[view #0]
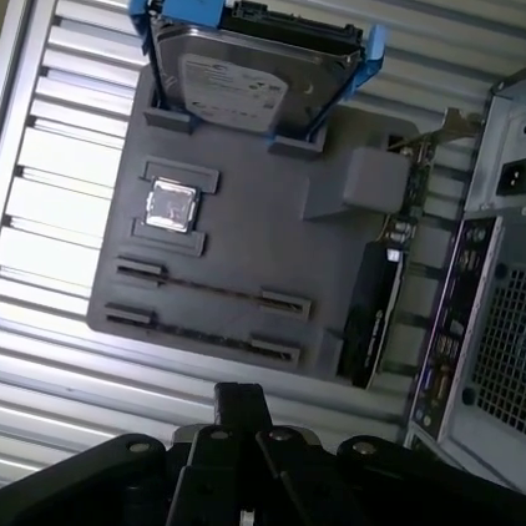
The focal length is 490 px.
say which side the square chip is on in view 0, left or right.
Left
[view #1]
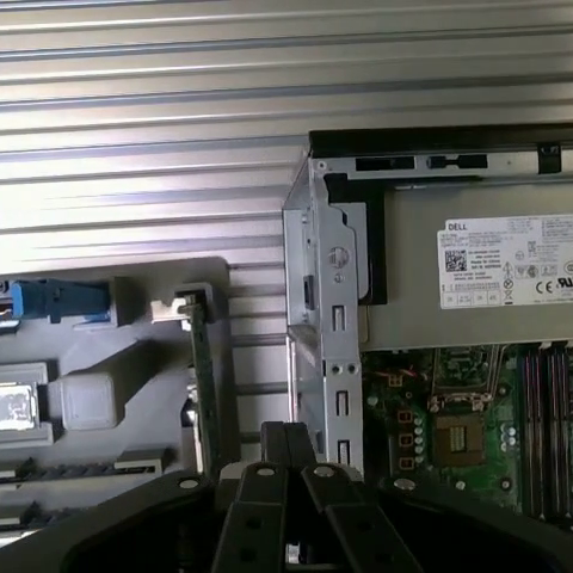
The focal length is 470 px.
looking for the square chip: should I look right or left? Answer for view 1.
Right
